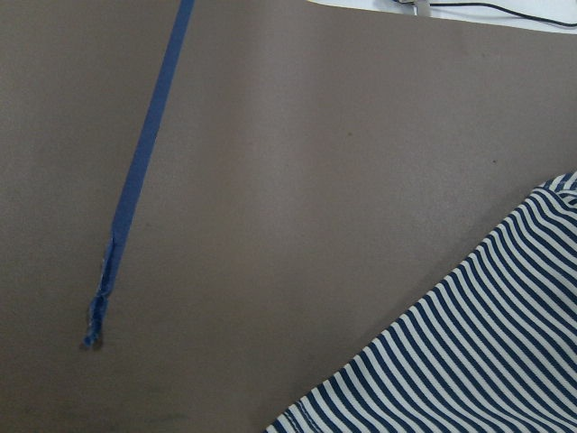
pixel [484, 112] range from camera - 274 mm.
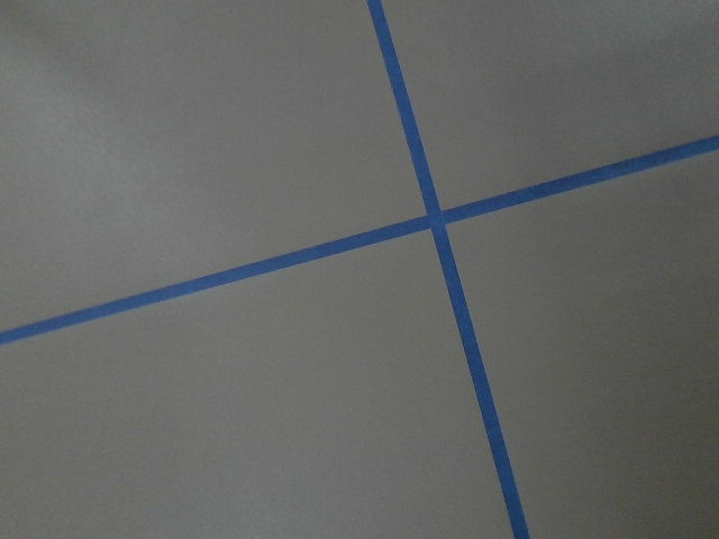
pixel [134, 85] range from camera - 409 mm.
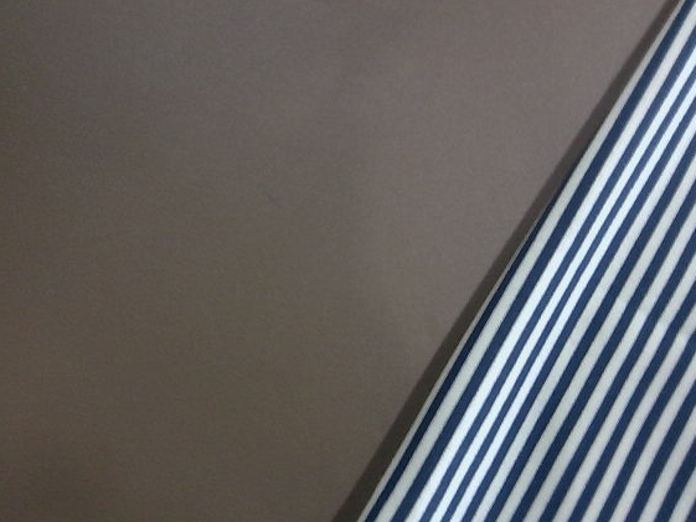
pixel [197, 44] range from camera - 181 mm.
